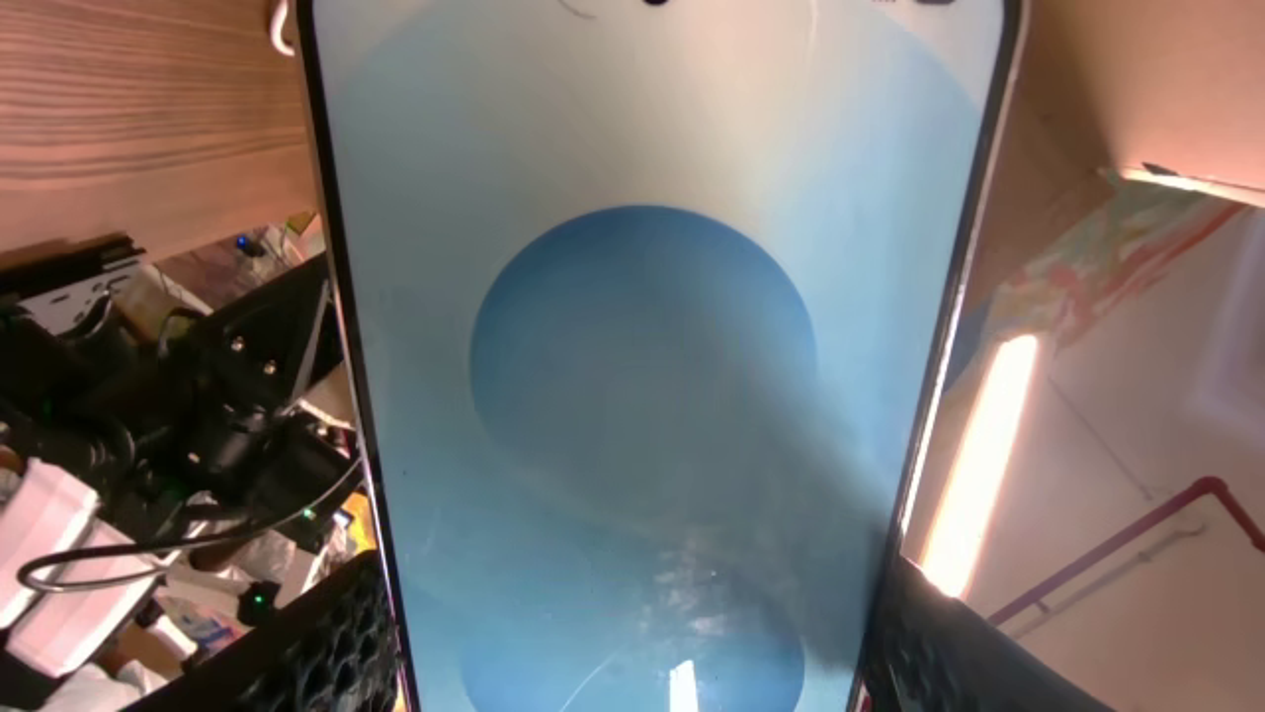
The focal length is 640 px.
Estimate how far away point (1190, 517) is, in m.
2.009
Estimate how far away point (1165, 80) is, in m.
0.589
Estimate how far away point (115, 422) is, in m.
0.406
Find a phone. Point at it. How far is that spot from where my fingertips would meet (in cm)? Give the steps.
Where the fingertips would meet: at (627, 584), depth ≈ 9.5 cm
Phone: at (653, 186), depth ≈ 6.7 cm
Forward = object depth - fingertip depth = 6.7 - 9.5 = -2.8 cm
Right of the fingertips ≈ 0.3 cm
Down from the fingertips ≈ -5.1 cm
Distance = √(forward² + right² + down²) = √((-2.8)² + 0.3² + (-5.1)²) = 5.8 cm
